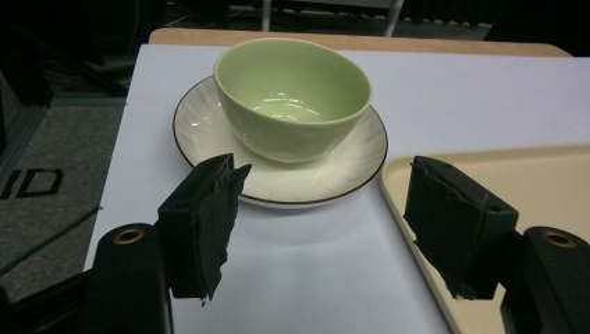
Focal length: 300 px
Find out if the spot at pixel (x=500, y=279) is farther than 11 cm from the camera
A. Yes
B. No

B. No

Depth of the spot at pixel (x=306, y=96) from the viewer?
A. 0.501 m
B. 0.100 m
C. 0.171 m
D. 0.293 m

D. 0.293 m

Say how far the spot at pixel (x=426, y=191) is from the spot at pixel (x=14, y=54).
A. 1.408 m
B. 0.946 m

A. 1.408 m

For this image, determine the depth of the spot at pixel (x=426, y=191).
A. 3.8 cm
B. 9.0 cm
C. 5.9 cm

B. 9.0 cm

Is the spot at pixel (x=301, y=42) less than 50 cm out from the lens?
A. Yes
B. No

A. Yes

